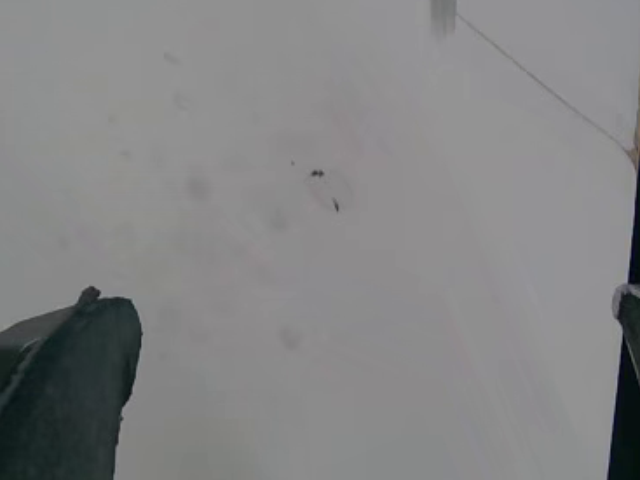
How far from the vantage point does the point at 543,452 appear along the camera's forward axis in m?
0.222

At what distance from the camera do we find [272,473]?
168 mm

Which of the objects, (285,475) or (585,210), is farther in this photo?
(585,210)

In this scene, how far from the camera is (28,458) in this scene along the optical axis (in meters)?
0.066

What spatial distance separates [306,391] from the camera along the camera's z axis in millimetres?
186

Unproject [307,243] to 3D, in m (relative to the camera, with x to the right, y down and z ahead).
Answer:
(-0.004, 0.001, 0.209)

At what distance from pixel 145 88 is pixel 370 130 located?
0.263 ft

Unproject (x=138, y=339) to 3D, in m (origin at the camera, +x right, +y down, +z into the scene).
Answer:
(-0.028, 0.015, 0.106)

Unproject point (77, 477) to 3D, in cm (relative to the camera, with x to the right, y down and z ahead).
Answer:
(-2.7, 2.7, 7.7)

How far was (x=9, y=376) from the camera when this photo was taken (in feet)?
0.221

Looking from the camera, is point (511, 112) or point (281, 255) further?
point (511, 112)

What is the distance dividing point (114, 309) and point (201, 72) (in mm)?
134

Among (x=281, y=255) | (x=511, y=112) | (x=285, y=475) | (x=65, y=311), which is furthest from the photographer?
(x=511, y=112)

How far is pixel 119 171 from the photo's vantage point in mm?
186

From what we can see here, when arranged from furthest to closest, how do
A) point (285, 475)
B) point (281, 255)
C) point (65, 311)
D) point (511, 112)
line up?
point (511, 112) > point (281, 255) > point (285, 475) > point (65, 311)

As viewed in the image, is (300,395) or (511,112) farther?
(511,112)

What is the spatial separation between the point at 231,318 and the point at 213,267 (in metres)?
0.015

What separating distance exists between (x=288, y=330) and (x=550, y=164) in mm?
156

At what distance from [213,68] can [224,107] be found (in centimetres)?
1.4

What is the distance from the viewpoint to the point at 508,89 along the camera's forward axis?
0.972 ft

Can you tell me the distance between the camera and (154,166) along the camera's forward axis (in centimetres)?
19.3

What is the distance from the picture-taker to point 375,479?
18.6cm
